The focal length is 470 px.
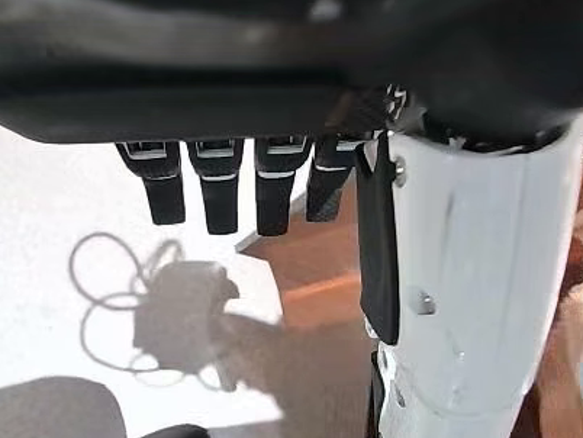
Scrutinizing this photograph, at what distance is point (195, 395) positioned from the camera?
1.594 feet

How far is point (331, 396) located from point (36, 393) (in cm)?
32.2

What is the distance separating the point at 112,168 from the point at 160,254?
0.408 feet

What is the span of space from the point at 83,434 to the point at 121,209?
25.4cm

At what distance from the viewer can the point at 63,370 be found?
0.460 metres

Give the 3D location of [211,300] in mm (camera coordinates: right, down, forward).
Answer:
(-96, 96, 530)

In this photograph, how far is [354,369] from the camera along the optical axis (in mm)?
545

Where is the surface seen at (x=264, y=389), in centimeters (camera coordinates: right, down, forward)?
(-3.1, 19.3, 50.8)

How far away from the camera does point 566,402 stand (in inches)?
7.68

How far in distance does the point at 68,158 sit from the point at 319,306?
35.4 cm

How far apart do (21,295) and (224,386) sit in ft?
0.805

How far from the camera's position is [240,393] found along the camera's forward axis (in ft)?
1.639

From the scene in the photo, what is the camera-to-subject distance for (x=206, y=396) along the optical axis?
48.9 cm

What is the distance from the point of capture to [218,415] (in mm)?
485

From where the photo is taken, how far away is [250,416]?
493 millimetres

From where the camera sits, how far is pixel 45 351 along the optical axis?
1.516ft

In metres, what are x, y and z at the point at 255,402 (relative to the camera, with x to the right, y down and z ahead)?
(-0.040, 0.205, 0.501)

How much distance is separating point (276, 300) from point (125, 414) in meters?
0.211
